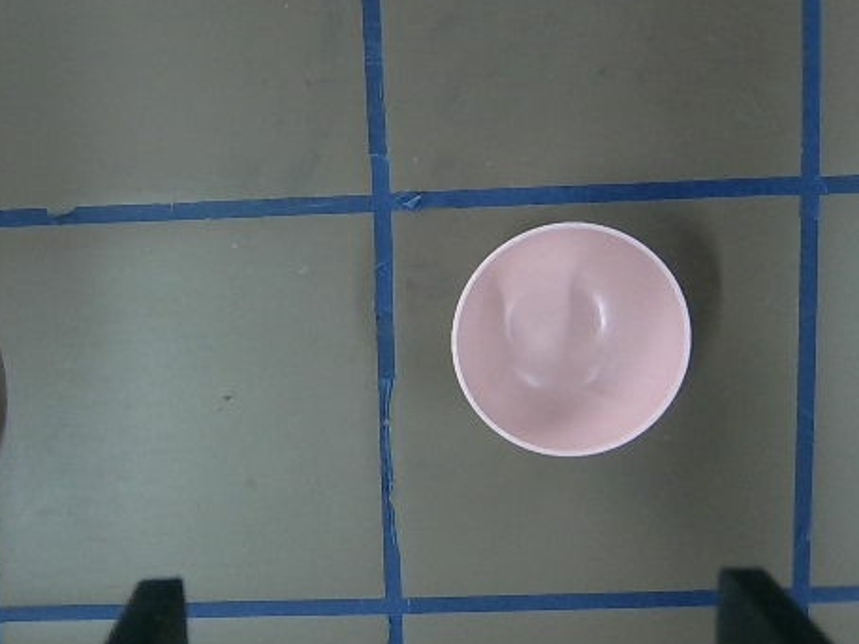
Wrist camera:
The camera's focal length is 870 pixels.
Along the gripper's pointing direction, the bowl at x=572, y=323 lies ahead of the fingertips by 12.9 inches.
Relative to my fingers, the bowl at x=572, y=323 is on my right.
